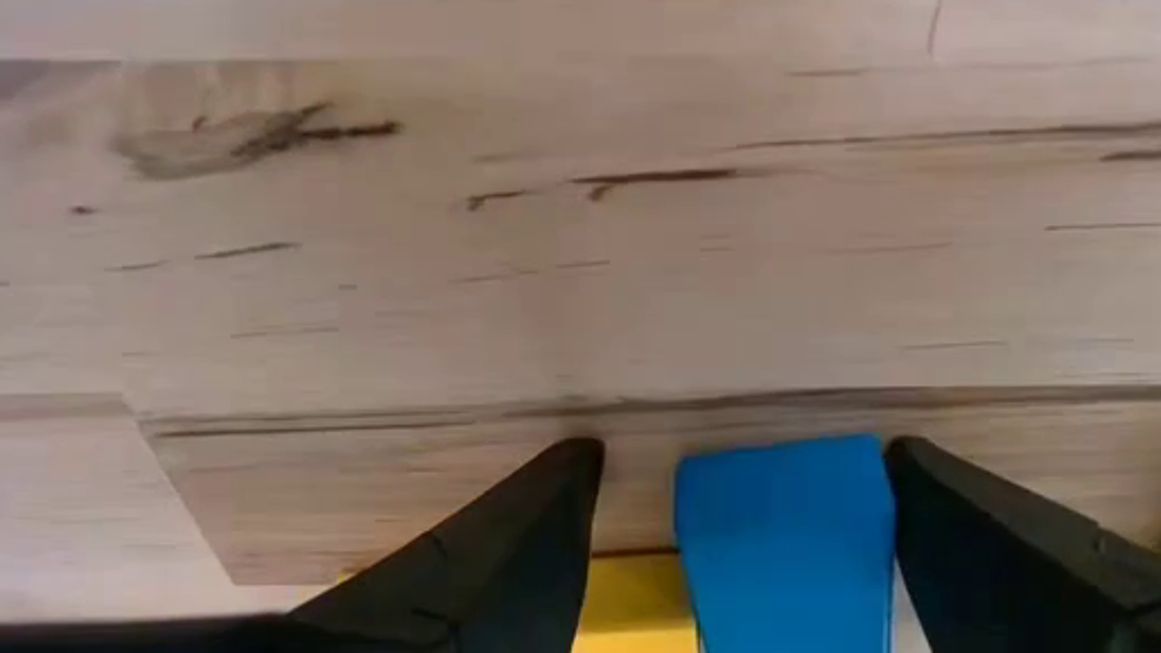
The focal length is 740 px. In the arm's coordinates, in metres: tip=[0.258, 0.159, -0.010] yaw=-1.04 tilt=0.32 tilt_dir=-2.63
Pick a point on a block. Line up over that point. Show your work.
Block: pixel (782, 507)
Where the gripper would land: (751, 467)
Offset right in the picture ≈ 0.003 m
Offset up in the picture ≈ 0.005 m (measured in the arm's xy plane; from this camera angle, the point appears below the landing spot)
Picture right, in the arm's axes = (cos(yaw), sin(yaw)) = (cos(-1.04), sin(-1.04)) = (0.506, -0.862)
Picture up, in the arm's axes = (-sin(yaw), cos(yaw)) = (0.862, 0.506)
Move = offset right · picture right + offset up · picture up = 0.003 · (0.506, -0.862) + 0.005 · (0.862, 0.506) = (0.006, 0.000) m
Target = tip + move = (0.258, 0.159) + (0.006, 0.000) = (0.264, 0.159) m
Length of the move = √(0.006² + 0.000²) = 0.006 m
Lined up already (within 0.02 m)? 0.006 < 0.02, so yes
